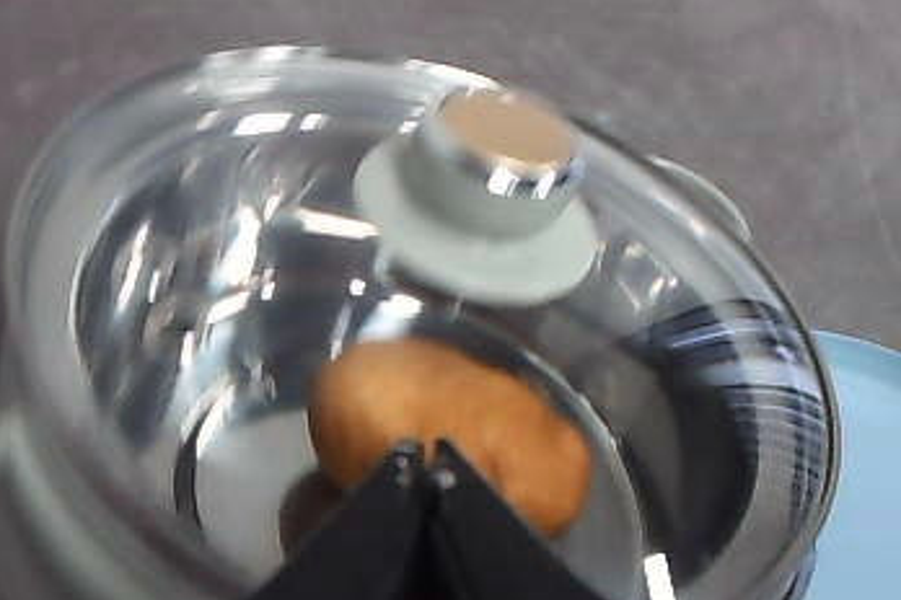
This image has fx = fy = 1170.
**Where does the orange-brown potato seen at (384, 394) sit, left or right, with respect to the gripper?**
Left, that's it.

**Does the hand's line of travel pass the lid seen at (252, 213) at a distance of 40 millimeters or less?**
No

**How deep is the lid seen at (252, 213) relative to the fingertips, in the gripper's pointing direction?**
I'd say 274 millimeters.

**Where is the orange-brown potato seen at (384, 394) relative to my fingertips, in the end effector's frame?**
Go 12 millimeters to the left, 99 millimeters down and 208 millimeters forward.

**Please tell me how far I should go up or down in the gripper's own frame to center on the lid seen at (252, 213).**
The TCP, moving up or down in the gripper frame to center on the lid seen at (252, 213), needs to go 63 millimeters down.

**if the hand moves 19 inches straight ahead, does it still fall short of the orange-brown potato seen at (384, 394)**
No

